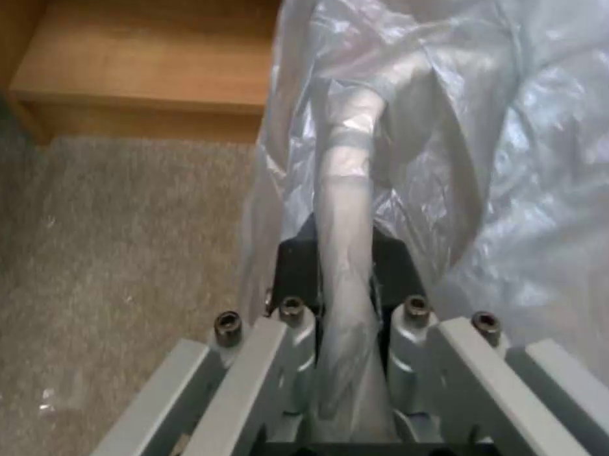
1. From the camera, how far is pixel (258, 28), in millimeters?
400 mm.
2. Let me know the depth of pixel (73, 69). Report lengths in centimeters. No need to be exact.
35 cm.
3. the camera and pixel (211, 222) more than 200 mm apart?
Yes.
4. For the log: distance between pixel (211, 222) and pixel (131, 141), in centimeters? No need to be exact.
13 cm.
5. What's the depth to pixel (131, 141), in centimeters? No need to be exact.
40 cm.
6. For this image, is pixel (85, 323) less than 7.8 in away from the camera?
No.
